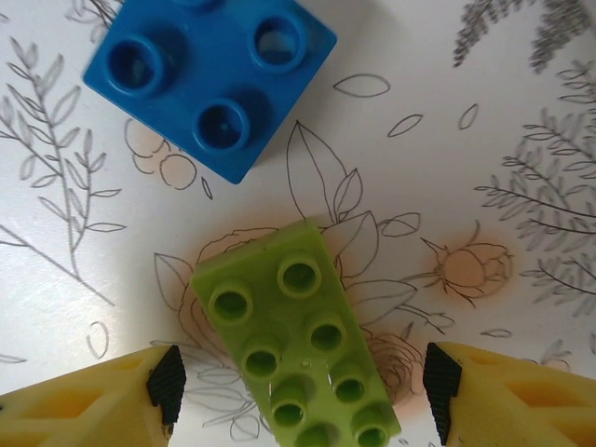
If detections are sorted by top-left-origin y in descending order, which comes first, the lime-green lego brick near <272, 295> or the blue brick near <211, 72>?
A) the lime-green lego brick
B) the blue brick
A
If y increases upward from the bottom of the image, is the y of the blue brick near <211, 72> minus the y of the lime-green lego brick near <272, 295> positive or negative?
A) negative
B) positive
B
